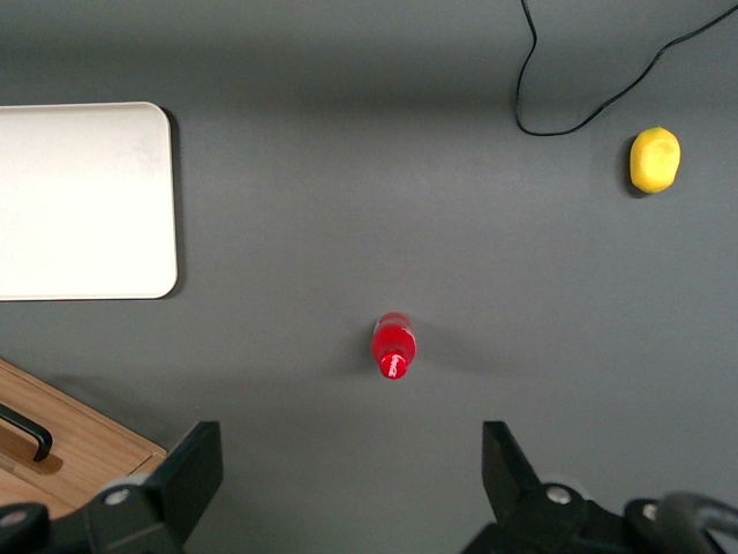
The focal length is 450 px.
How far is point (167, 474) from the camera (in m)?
0.110
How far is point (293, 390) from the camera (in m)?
0.634
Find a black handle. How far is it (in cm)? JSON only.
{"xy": [31, 428], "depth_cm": 51.0}
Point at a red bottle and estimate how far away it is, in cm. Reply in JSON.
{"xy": [393, 345], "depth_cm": 46.7}
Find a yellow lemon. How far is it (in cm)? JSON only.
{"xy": [654, 159], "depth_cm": 55.7}
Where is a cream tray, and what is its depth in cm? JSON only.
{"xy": [81, 202], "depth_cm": 61.9}
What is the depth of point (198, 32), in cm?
59.8
